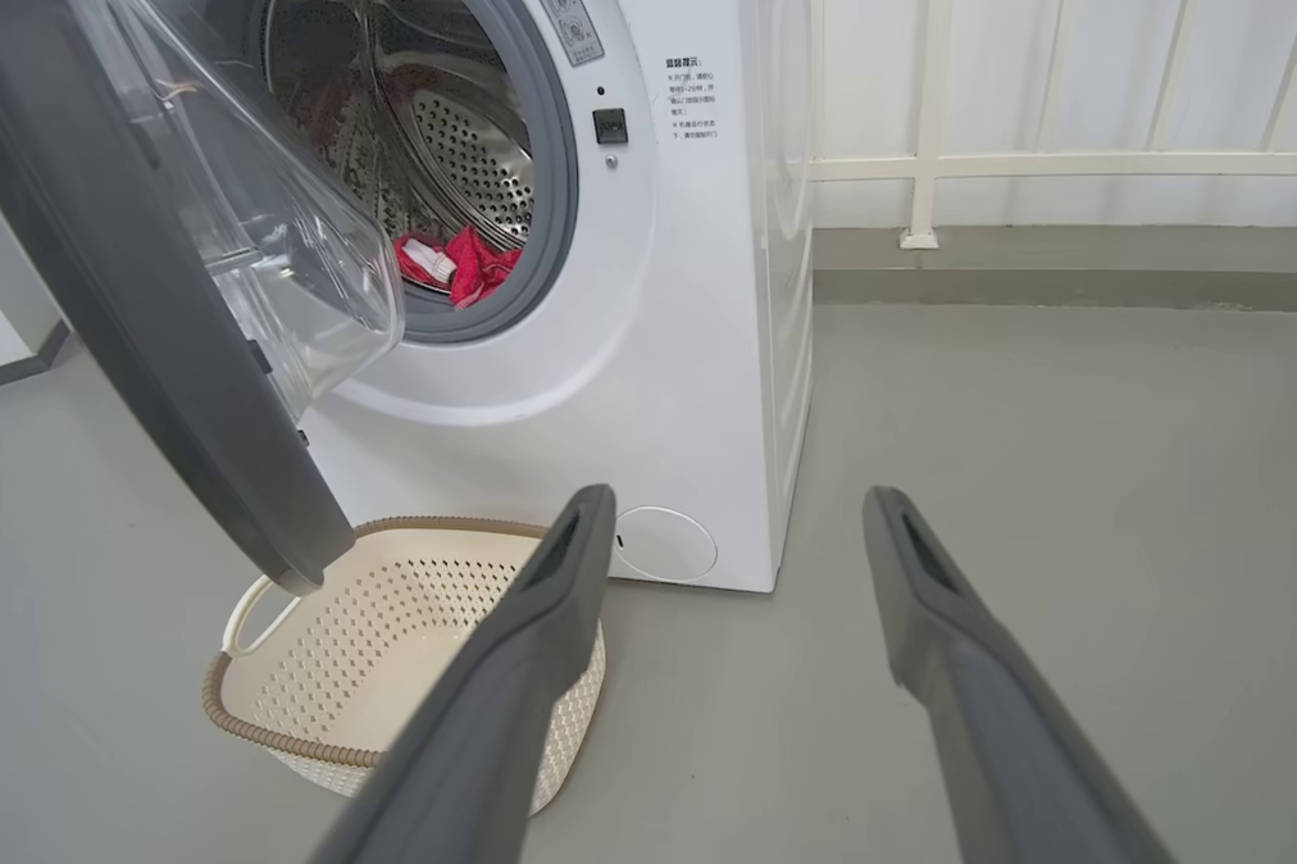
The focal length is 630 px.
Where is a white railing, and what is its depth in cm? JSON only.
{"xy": [927, 167], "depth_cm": 125.8}
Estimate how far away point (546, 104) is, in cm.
43.8
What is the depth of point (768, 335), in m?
0.514
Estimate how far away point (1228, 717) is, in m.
0.536
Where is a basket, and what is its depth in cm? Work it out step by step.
Location: (312, 692)
Edges: (263, 745), (429, 518)
Size in the image = sqrt((429 - 263)**2 + (745 - 518)**2) = 281 px
Real size ~ 24.3 cm
Depth = focal length * real size / size in the image = 630 * 24.3 / 281 = 54.5 cm
